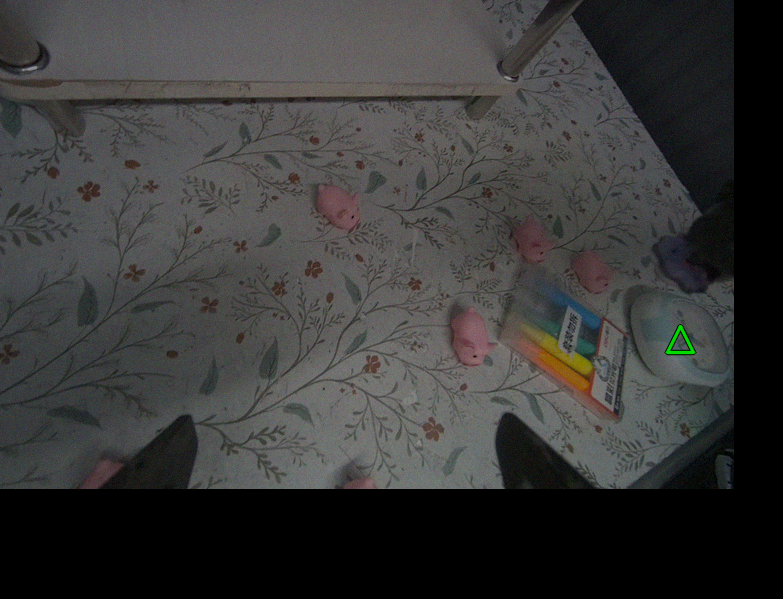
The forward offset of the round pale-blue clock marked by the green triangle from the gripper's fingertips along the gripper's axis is 7.9 inches.
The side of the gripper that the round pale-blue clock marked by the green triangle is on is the right.
